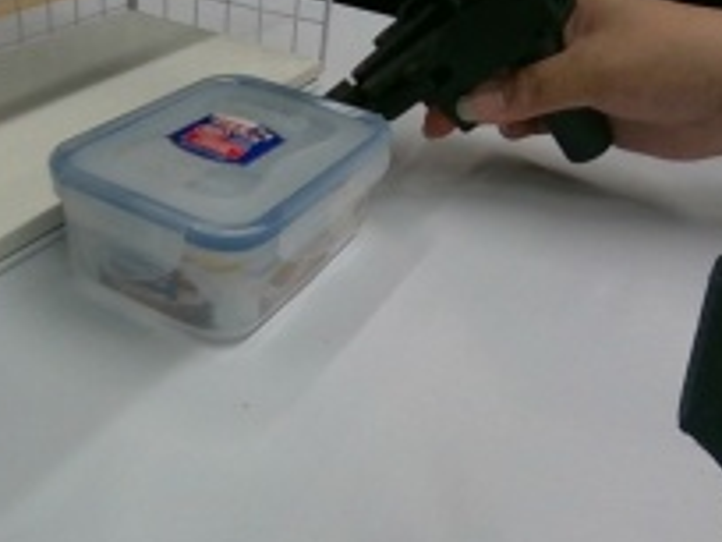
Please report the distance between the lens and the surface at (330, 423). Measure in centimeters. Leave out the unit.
24.7
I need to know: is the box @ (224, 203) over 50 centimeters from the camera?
No
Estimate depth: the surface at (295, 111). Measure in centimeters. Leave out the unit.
31.8
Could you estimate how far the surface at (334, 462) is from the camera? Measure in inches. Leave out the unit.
9.2
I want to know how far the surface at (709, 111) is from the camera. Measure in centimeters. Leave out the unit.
35.8
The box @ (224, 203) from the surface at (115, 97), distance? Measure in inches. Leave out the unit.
7.2
